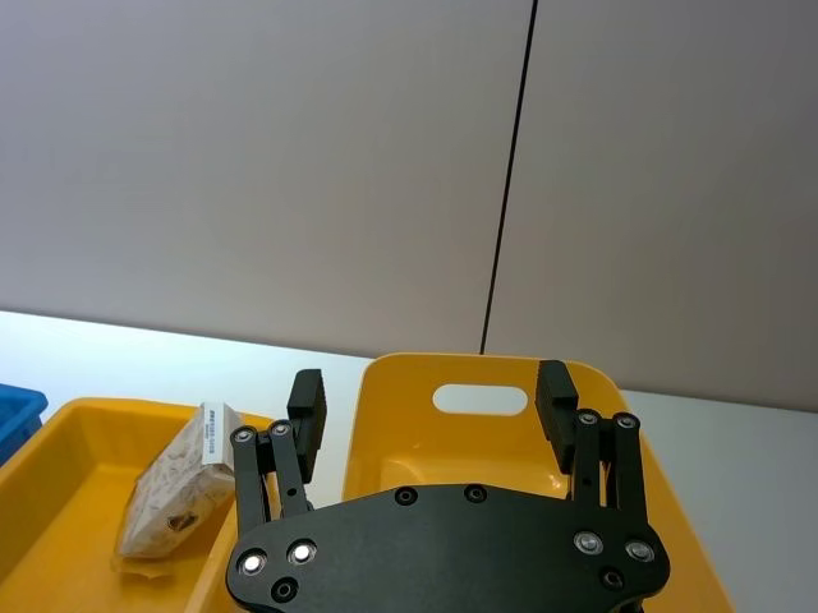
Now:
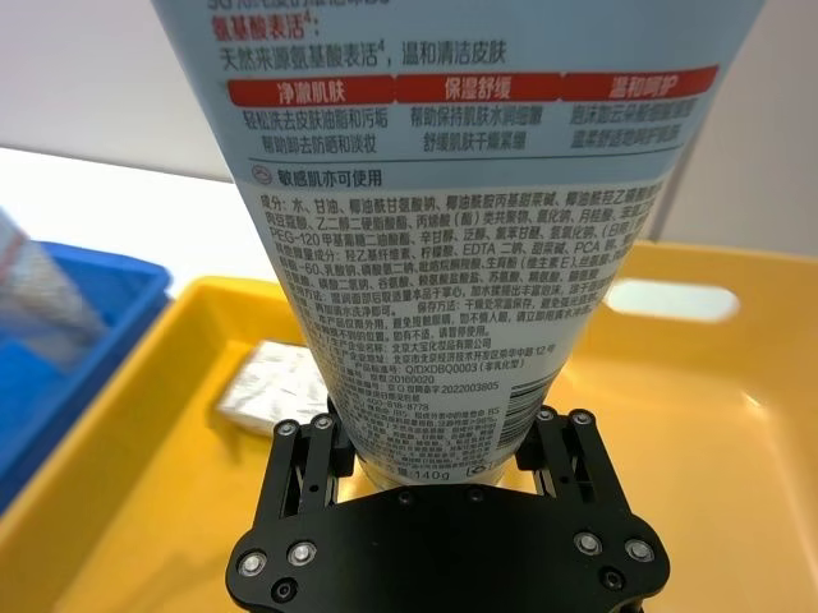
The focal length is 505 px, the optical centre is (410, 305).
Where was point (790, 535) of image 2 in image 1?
hidden
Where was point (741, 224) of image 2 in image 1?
[534, 346]
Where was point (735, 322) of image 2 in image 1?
[528, 414]
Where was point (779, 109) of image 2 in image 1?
[536, 265]
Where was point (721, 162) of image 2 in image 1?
[510, 301]
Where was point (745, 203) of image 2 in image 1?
[533, 330]
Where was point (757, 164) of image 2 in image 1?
[533, 302]
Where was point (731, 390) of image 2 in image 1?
[539, 472]
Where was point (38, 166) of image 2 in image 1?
out of view
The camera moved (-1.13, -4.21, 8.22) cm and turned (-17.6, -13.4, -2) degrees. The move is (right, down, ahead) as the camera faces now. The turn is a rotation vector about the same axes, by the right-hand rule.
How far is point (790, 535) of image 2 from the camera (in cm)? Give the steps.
Same point in image 1: hidden, so can't triangulate
Depth by eye ≈ 29.7 cm
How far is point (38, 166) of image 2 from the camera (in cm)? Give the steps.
Same point in image 1: out of view, so can't triangulate
Depth by eye ≈ 60.9 cm
